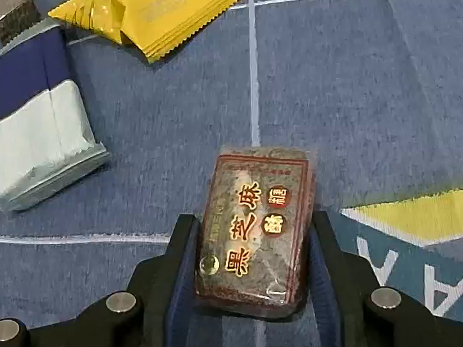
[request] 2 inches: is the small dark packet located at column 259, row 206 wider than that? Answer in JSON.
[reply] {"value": false}
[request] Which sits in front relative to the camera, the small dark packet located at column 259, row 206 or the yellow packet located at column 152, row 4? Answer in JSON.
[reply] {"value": "small dark packet"}
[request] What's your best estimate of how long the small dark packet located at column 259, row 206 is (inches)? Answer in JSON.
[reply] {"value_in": 2}
